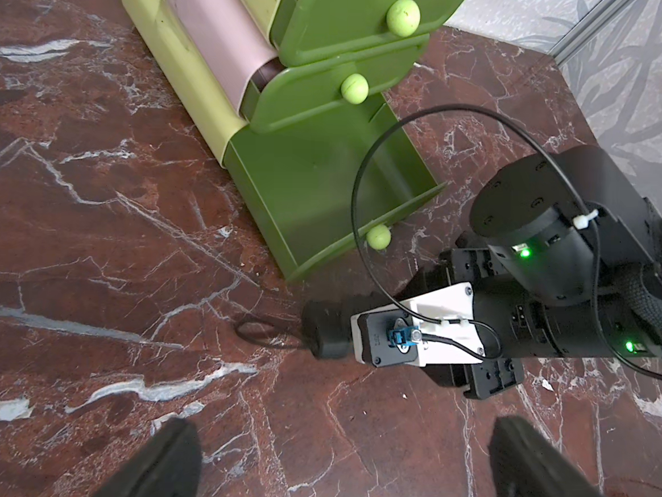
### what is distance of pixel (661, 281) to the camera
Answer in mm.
175 millimetres.

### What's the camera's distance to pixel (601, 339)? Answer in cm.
21.1 centimetres.

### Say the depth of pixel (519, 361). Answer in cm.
30.7 centimetres.

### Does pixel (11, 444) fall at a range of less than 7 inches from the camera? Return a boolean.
False

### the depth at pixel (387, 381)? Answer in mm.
364 millimetres.

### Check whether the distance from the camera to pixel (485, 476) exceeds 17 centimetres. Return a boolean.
True

